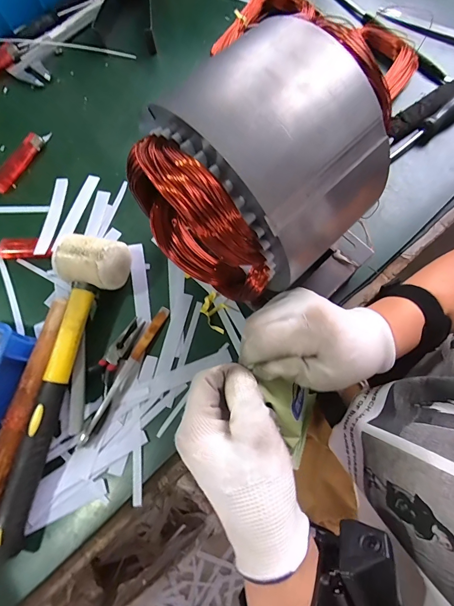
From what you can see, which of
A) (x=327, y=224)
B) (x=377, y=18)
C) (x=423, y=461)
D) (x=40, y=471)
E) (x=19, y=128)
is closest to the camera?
(x=423, y=461)

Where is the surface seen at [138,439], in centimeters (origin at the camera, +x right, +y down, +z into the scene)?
(-8.1, 12.9, 31.6)

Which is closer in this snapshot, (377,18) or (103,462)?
(103,462)

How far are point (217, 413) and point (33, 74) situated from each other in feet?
1.73

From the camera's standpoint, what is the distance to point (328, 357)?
0.713 ft

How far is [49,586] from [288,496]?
255 mm

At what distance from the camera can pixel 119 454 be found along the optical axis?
0.31 metres

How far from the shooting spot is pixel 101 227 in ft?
1.29

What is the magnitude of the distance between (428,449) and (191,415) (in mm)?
153

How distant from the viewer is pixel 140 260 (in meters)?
0.38

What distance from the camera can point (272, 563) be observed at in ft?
0.57

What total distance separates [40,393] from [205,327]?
16.0 centimetres

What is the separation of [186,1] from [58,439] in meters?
0.63

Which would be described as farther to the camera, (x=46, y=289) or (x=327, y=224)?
(x=46, y=289)

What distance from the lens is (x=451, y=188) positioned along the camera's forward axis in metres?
0.38

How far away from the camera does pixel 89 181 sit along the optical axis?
415 mm

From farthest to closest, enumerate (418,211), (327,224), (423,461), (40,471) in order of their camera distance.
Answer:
(418,211), (40,471), (327,224), (423,461)

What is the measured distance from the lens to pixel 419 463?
7.90 inches

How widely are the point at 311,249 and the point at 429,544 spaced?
0.720ft

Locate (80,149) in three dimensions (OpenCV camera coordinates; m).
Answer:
(-0.181, -0.192, 0.433)

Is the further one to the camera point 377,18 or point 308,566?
point 377,18

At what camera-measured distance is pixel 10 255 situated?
0.39 m

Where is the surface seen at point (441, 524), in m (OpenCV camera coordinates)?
(0.124, 0.128, 0.179)
